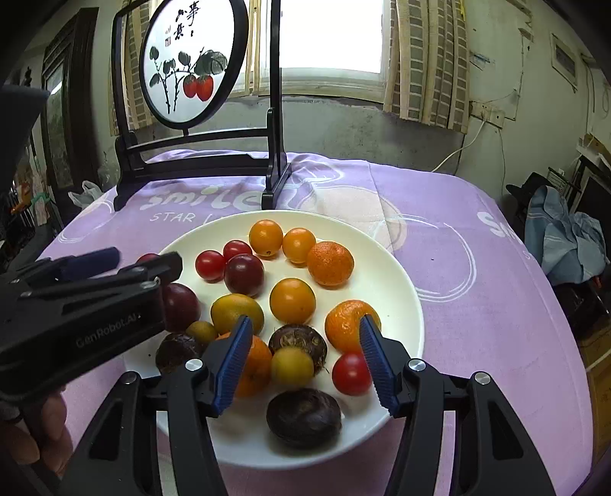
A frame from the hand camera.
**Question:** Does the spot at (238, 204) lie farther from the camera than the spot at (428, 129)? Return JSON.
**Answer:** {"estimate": false}

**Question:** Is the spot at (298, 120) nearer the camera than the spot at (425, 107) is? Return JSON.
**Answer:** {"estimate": false}

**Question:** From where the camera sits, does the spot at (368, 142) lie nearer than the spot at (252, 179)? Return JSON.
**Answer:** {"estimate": false}

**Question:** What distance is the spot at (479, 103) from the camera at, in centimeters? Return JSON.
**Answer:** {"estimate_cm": 63.1}

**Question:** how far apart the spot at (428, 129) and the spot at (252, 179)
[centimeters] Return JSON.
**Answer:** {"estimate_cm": 81.5}

